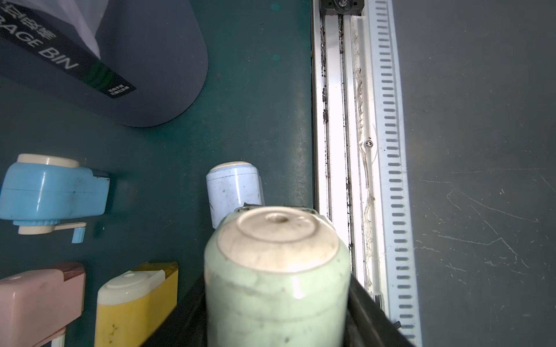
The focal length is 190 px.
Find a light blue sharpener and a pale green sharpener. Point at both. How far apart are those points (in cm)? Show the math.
Light blue sharpener: at (51, 190), depth ≈ 20.9 cm
Pale green sharpener: at (279, 264), depth ≈ 5.9 cm
Offset in the image plane ≈ 24.2 cm
Depth offset = 20.9 - 5.9 = 15.0 cm
Distance = sqrt(offset in the image plane^2 + depth offset^2) = sqrt(24.2^2 + 15.0^2) = 28.5 cm
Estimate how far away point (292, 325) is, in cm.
5.6
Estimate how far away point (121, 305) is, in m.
0.181
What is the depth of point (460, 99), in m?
0.293
